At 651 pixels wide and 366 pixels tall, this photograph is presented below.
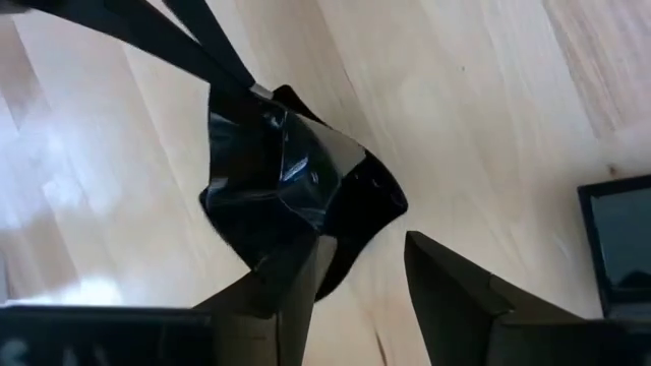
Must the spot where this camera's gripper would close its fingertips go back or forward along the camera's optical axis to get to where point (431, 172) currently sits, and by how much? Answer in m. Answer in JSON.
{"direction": "forward", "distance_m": 0.062}

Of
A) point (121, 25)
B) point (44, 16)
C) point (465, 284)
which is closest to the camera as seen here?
point (465, 284)

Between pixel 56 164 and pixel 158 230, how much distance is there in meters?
0.11

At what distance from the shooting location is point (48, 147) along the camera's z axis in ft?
0.88

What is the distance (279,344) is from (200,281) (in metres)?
0.19

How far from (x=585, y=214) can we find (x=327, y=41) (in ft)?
0.50

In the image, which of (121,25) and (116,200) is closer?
(121,25)

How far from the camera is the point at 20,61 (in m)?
0.27

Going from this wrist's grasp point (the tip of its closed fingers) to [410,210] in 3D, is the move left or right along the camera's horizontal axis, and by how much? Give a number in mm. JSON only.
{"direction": "right", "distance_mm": 34}

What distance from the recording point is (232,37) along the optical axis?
200 millimetres

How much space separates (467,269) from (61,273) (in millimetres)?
341

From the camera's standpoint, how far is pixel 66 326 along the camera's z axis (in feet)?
0.11

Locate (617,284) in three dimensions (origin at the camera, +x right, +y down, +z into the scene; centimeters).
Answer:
(12.8, 4.3, 14.4)

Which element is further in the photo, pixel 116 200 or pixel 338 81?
pixel 116 200

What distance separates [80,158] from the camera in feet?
0.84

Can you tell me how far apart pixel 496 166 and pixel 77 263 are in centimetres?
32.4

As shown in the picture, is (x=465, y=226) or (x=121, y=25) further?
(x=465, y=226)

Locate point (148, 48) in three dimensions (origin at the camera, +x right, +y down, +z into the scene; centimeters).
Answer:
(-5.9, -4.5, 10.6)

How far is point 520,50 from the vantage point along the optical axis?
0.499ft

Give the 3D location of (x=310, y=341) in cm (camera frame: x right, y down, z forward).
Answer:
(-1.1, 9.8, 20.9)

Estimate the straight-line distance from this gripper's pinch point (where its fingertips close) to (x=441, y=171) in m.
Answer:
0.08

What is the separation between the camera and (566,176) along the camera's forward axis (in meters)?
0.15

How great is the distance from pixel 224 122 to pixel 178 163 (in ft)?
0.38

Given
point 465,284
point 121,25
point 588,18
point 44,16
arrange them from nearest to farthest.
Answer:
point 465,284
point 121,25
point 588,18
point 44,16

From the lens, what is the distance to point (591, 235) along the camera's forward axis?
0.14 meters

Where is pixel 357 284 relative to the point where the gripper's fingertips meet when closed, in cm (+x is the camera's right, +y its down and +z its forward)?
(0.7, 3.8, 8.4)

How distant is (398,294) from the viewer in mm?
186
